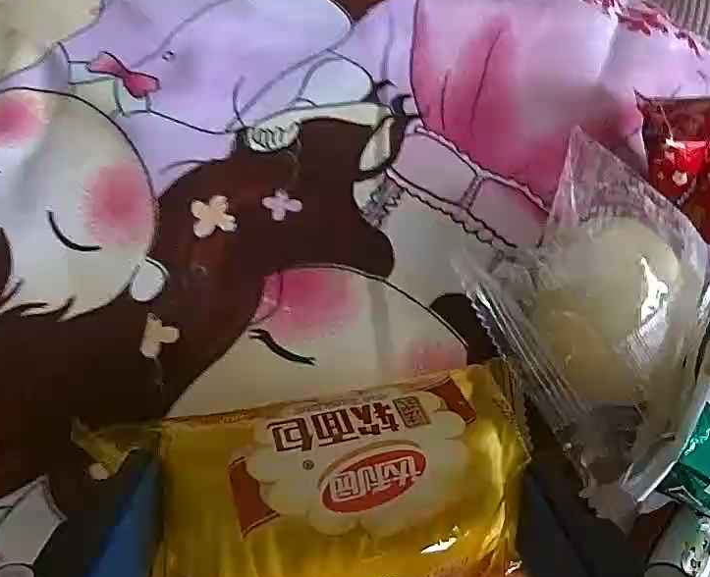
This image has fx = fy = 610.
Say the depth of the surface at (224, 155).
18.3 centimeters
Quick sanity check: the surface at (182, 415) more than 6.9 centimeters out from the camera? Answer yes or no.
Yes
Where along the depth axis is the surface at (37, 146), counting from the camera?
16.9 centimeters
